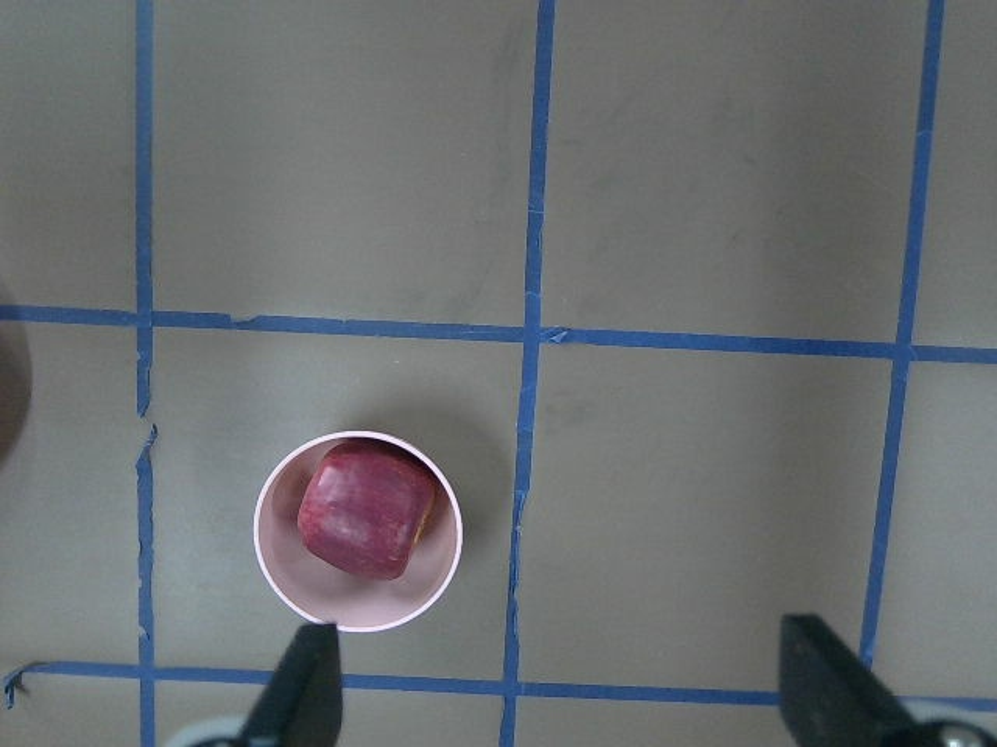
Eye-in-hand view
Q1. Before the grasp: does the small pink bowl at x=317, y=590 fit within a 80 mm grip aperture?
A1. No.

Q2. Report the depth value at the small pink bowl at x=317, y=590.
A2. 43.4 cm.

